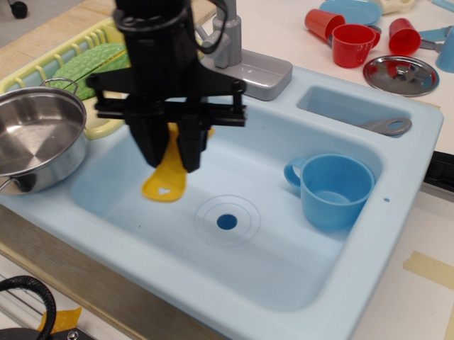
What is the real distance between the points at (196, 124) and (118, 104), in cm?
5.7
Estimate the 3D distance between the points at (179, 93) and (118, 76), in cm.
4.6
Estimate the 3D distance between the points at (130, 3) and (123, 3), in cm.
0.5
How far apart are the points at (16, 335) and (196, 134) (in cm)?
16.7
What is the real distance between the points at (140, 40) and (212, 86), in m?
0.050
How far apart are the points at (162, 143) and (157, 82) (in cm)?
6.4
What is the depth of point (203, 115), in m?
0.272
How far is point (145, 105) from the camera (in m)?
0.281
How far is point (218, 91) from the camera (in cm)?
25.6
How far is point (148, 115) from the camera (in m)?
0.278
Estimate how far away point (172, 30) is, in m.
0.228
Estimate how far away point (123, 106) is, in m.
0.282
